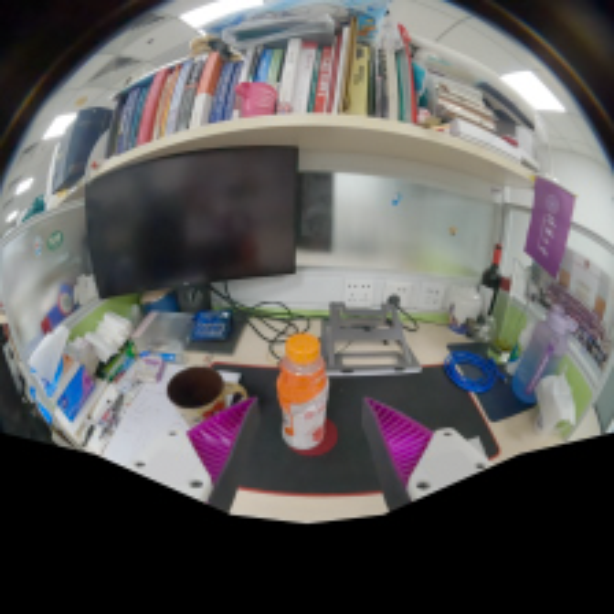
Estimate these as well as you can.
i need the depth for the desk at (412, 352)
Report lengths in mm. Approx. 545 mm
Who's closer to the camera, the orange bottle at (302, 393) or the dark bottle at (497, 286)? The orange bottle
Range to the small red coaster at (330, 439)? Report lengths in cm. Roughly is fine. Approx. 34 cm
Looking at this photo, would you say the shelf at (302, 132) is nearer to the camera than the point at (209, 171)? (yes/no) Yes
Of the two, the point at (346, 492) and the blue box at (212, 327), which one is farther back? The blue box at (212, 327)
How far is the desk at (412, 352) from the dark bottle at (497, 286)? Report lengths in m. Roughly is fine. Approx. 0.36 m
